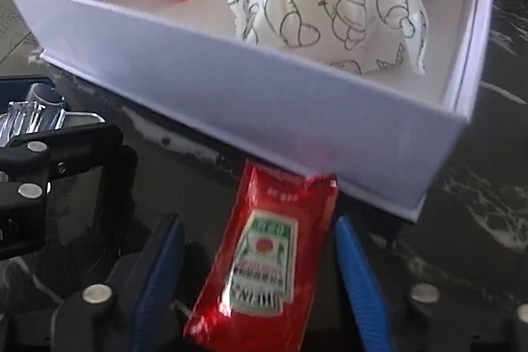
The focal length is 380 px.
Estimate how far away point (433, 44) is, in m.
0.18
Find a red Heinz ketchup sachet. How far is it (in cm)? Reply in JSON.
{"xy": [250, 314], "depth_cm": 10.9}
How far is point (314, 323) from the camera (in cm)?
11.1
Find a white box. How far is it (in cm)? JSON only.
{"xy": [98, 9], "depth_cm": 12.9}
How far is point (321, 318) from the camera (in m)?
0.11
